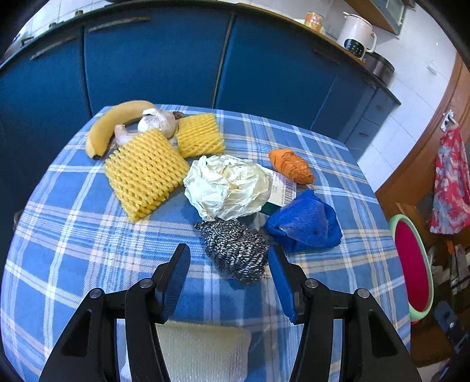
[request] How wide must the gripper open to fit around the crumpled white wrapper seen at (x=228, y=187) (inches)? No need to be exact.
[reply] Somewhere near 3 inches.
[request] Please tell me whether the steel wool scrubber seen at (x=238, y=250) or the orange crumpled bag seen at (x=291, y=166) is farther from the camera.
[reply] That would be the orange crumpled bag.
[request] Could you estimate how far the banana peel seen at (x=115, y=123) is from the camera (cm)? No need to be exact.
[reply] 20 centimetres from the camera.
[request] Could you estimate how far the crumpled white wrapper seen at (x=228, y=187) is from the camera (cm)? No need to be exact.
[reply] The crumpled white wrapper seen at (x=228, y=187) sits about 12 centimetres away.
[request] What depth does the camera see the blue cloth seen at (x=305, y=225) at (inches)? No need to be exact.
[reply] 6 inches or so.
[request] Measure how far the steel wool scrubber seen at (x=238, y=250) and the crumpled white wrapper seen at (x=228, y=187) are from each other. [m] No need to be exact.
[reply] Close to 0.04 metres.
